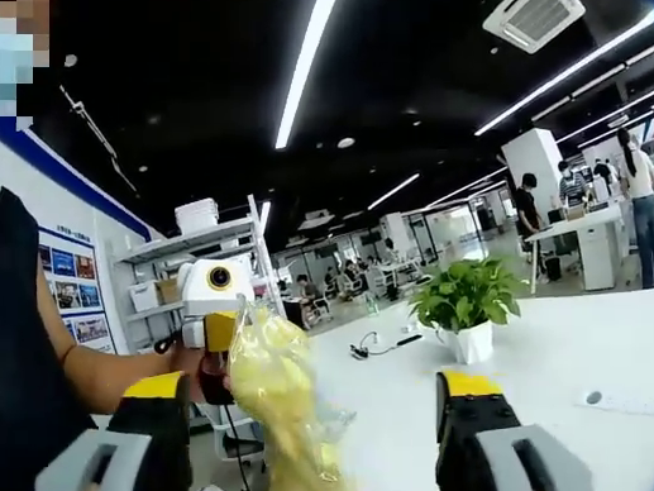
(1) Camera-to-potted plant at <466, 309> range? No need to be exact.
Solution: 60 centimetres
(2) Camera-to-spot at pixel <124, 213> range? No need to be exact.
Solution: 249 centimetres
(3) Camera-to-spot at pixel <273, 105> range? No need to be exact.
Solution: 234 centimetres
(4) Camera-to-spot at pixel <480, 85> range? No need to be exact.
Solution: 245 centimetres
